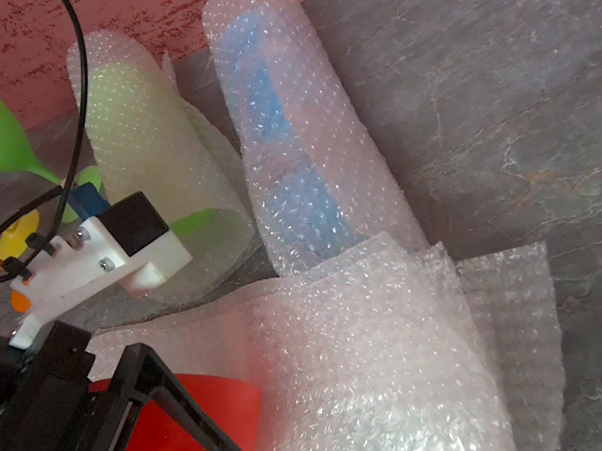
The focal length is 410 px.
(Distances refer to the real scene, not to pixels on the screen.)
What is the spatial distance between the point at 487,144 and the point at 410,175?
0.059m

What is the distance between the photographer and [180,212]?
31.5cm

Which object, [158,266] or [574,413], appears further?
[158,266]

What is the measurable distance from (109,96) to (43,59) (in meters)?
0.315

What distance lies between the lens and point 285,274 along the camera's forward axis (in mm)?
238

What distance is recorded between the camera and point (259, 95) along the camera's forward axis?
0.306m

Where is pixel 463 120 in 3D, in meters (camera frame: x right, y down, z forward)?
(0.125, -0.074, 0.303)

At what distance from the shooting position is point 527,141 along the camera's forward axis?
267 mm

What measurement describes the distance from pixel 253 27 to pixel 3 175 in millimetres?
547

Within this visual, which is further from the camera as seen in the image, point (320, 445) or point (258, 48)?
point (258, 48)

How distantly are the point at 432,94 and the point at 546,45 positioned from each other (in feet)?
0.295

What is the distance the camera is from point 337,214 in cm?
22.4

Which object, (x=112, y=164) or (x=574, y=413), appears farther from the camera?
(x=112, y=164)

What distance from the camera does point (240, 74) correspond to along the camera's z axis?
0.328 metres

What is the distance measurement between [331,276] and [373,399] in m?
0.061

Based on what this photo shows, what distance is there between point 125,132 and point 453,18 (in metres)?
0.294

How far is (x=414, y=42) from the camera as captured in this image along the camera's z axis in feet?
1.220

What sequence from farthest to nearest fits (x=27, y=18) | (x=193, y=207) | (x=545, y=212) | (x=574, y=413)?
1. (x=27, y=18)
2. (x=193, y=207)
3. (x=545, y=212)
4. (x=574, y=413)

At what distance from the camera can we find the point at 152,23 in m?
0.593

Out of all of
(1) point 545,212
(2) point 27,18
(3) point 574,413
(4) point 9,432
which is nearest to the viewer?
(4) point 9,432

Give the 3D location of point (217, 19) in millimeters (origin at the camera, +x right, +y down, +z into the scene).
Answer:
(-64, -159, 382)

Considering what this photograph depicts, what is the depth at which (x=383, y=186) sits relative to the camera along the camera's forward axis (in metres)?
0.238

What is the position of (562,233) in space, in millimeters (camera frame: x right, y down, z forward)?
(158, 4, 226)
